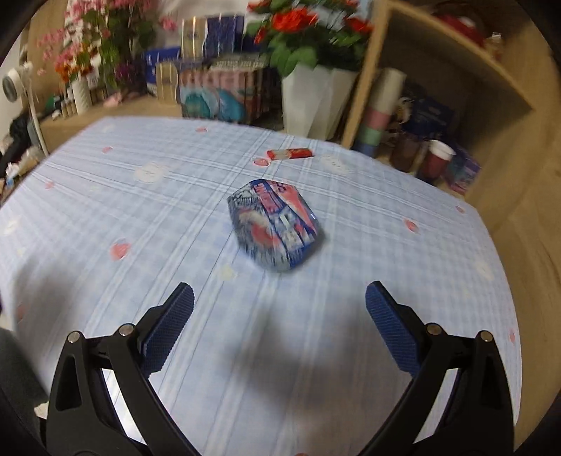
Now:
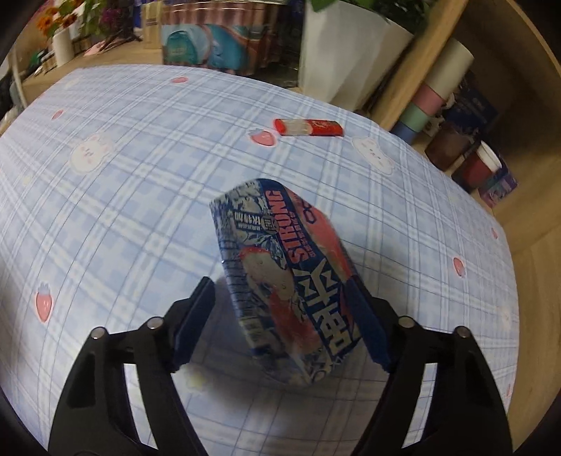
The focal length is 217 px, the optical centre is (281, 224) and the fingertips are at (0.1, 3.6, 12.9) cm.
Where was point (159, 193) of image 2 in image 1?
[204, 190]
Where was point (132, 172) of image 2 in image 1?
[185, 181]
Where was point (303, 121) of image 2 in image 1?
[286, 150]
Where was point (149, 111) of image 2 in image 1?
[186, 149]
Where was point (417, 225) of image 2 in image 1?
[368, 201]
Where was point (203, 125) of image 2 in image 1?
[224, 157]
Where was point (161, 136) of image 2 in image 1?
[199, 163]
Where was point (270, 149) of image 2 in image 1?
[265, 167]
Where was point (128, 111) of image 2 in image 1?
[171, 149]
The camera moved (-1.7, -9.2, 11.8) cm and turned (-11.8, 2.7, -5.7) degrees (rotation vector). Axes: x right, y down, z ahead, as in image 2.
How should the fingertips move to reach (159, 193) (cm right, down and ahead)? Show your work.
In image 1: (204, 190)
Lens distortion: large, but it mostly cancels out here
Corrected for the turn = (204, 190) rotated by (11.8, -2.7, 5.7) degrees = (194, 132)
Parallax in y = 132 - 193 = -61 px
Pixels from centre = 132 - 224 = -92 px
Depth = (focal length * move down - pixels from centre * move ahead) / parallax = (217 * (-9.2) - (-92) * 11.8) / (-61) = (-1996.4 - (-1085.6)) / (-61) = -910.8 / (-61) = 14.9 cm
Right of the camera: about -9.5 cm
Down from the camera: about -2.4 cm
Offset = (right, down, depth) - fingertips = (-9.5, -2.4, 14.9) - (0.1, 3.6, 12.9) = (-9.6, -6.0, 2.0) cm
Would closing now pinch that exact spot? no
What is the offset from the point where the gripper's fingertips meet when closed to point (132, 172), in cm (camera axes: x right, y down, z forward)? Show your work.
In image 1: (185, 181)
Lens distortion: large, but it mostly cancels out here
Corrected for the turn = (185, 181) rotated by (11.8, -2.7, 5.7) degrees = (173, 119)
Parallax in y = 119 - 172 = -53 px
Pixels from centre = 119 - 224 = -105 px
Depth = (focal length * move down - pixels from centre * move ahead) / parallax = (217 * (-9.2) - (-105) * 11.8) / (-53) = (-1996.4 - (-1239)) / (-53) = -757.4 / (-53) = 14.3 cm
Right of the camera: about -12.1 cm
Down from the camera: about -4.3 cm
Offset = (right, down, depth) - fingertips = (-12.1, -4.3, 14.3) - (0.1, 3.6, 12.9) = (-12.2, -7.9, 1.4) cm
Would closing now pinch that exact spot? no
